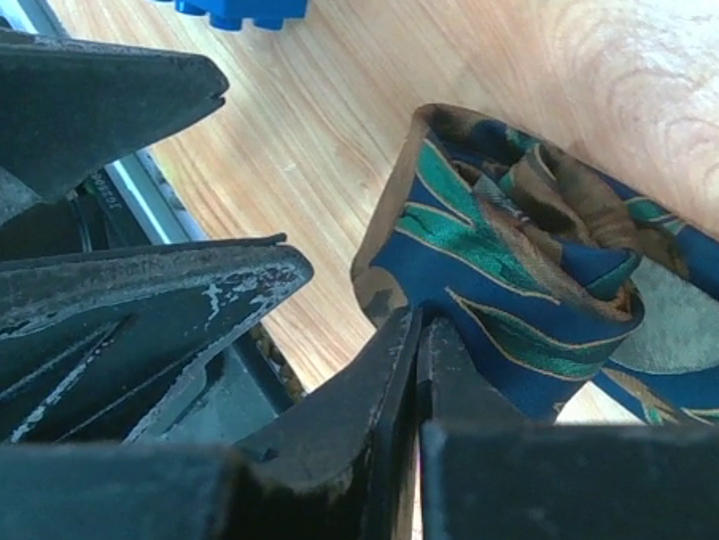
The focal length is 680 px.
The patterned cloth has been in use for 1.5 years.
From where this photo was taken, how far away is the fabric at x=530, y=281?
13.3cm.
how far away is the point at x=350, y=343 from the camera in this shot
24.1cm.
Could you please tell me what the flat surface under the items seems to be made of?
It seems to be made of wood, or something with a wood-grain finish.
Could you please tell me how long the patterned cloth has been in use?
The patterned cloth has been in use for 1.5 years.
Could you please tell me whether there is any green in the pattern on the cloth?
Yes, there is green.
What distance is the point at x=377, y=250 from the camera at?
15.4cm.
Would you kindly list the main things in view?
Patterned fabric, a blue plastic piece, dark gripper fingers, a tabletop
